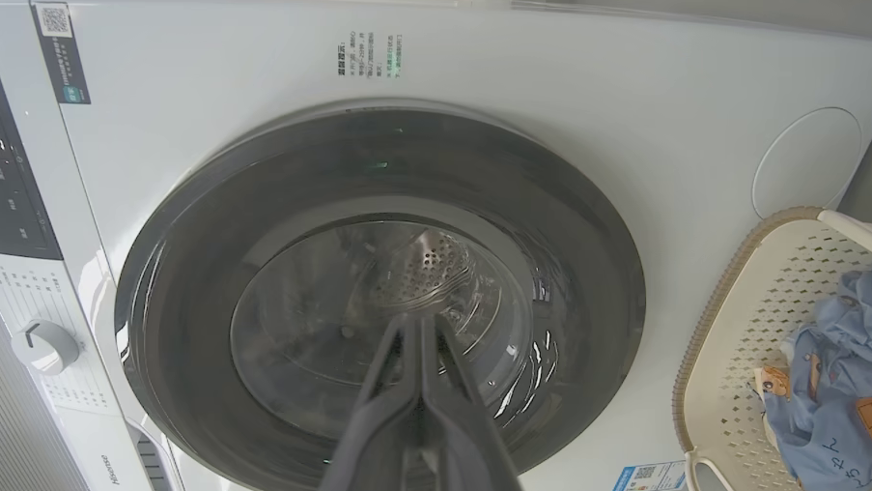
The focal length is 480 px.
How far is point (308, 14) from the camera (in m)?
0.33
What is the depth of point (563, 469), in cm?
62.9
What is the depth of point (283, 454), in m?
0.54
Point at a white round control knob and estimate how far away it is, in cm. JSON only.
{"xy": [44, 345], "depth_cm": 44.9}
